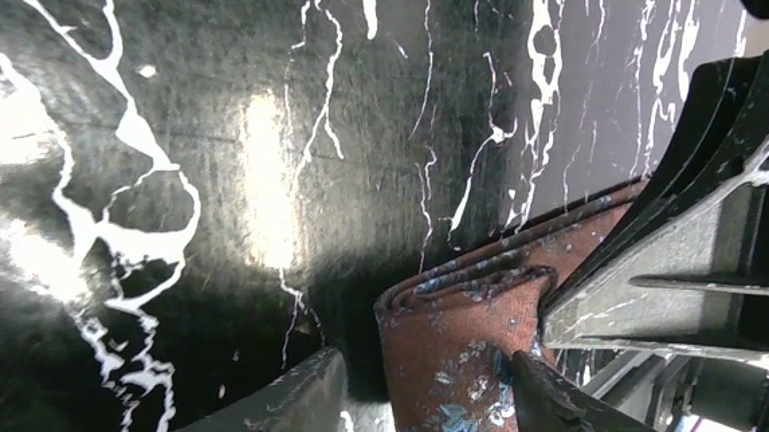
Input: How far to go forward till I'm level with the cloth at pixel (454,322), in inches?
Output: 0.3 in
